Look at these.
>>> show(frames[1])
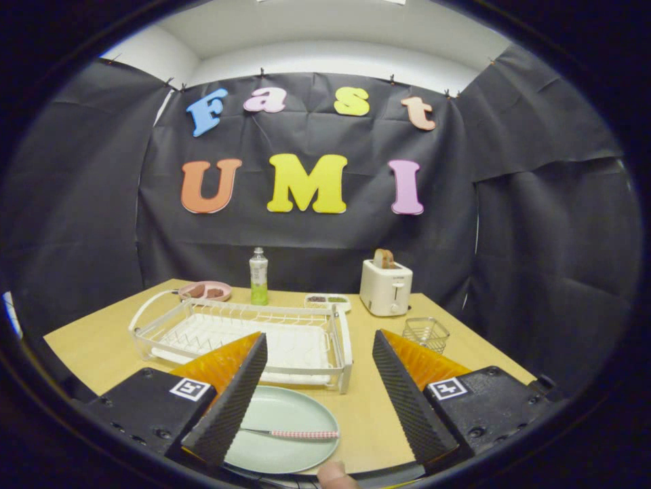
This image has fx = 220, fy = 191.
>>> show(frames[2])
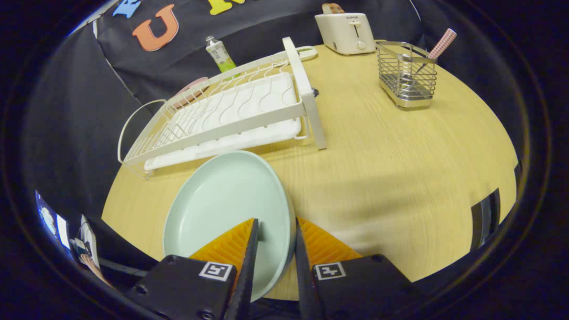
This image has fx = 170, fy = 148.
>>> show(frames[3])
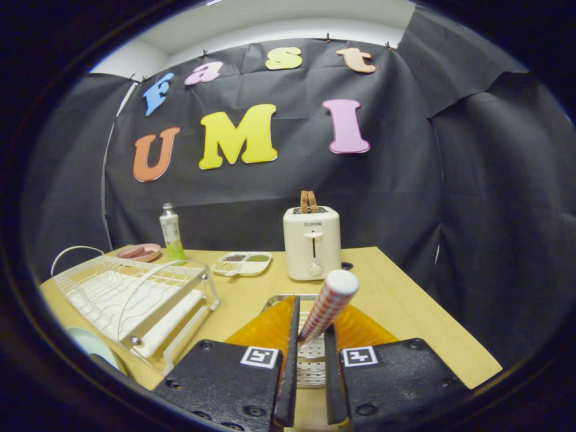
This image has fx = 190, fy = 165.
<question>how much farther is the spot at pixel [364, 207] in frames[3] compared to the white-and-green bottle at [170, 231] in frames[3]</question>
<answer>19.5 cm</answer>
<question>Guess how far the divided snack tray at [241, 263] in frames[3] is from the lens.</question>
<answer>51.6 cm</answer>
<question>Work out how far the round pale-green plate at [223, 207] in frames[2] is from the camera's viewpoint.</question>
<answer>18.5 cm</answer>
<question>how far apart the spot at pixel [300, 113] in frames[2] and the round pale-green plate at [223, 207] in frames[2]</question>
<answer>14.8 cm</answer>
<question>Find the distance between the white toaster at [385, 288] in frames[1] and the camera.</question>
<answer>62.3 cm</answer>
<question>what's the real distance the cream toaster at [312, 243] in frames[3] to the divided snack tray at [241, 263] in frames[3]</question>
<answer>24.0 cm</answer>
